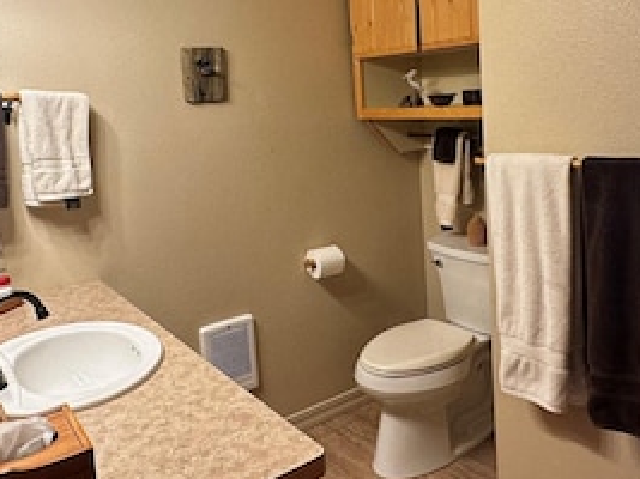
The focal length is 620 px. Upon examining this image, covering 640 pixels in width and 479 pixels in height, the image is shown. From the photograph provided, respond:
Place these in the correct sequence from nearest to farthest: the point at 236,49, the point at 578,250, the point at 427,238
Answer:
1. the point at 578,250
2. the point at 236,49
3. the point at 427,238

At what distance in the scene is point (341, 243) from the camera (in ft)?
8.67

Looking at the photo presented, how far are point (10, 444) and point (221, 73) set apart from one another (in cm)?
162

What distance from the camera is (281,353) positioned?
2.58 m

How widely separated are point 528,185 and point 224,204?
1.15 m

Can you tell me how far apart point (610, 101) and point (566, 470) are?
1036mm

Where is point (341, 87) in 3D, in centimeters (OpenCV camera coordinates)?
(9, -66, 253)

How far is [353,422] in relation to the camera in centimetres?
273

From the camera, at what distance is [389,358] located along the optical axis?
2.23 metres

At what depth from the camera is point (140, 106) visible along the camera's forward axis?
6.85 ft

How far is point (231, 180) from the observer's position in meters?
2.33

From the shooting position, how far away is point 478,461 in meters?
2.41

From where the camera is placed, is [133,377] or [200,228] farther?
[200,228]

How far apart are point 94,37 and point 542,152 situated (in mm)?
1450

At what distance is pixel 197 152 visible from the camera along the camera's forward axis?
2.24m

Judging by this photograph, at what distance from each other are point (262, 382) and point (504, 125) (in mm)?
1424

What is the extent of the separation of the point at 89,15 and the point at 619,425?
1924 mm

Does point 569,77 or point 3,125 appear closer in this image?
point 569,77

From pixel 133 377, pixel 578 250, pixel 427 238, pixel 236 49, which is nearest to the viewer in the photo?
pixel 133 377

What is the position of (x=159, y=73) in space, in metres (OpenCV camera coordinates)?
(-0.57, -0.60, 2.10)

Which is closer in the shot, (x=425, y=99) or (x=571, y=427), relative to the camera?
(x=571, y=427)

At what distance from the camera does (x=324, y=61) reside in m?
2.45

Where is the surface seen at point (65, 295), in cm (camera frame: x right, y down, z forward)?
(-80, 16, 195)
